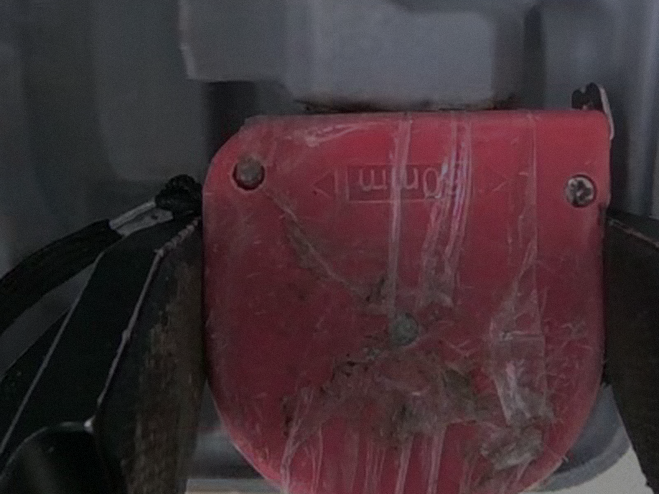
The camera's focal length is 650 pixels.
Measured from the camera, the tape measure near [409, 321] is 8.8 centimeters away.
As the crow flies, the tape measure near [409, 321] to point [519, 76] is 4.2 centimeters.
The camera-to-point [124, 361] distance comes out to 6.3 centimeters.
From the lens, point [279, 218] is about 8.8 centimeters away.
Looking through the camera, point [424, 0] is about 9.4 centimeters away.
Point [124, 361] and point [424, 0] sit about 6.6 centimeters from each other.
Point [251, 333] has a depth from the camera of 9.0 centimeters.
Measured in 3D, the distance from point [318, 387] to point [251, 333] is 1.2 centimeters.
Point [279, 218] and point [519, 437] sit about 4.4 centimeters from each other.
